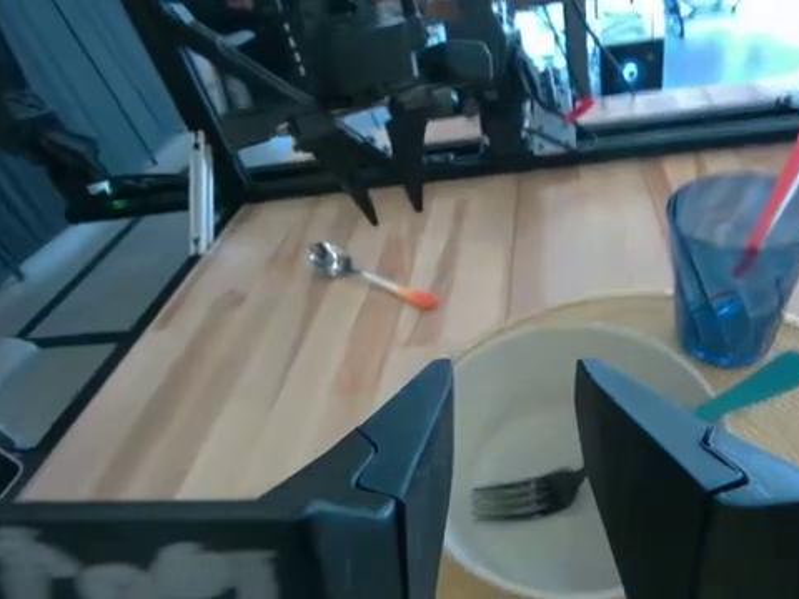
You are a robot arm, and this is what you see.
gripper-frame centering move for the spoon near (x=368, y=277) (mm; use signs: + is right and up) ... (-117, -116)
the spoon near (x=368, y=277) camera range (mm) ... 542
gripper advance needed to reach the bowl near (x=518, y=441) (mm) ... 208
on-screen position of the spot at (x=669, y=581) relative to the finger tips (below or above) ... below
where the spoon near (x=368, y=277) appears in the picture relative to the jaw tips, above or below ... above
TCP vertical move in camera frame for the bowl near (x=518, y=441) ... down
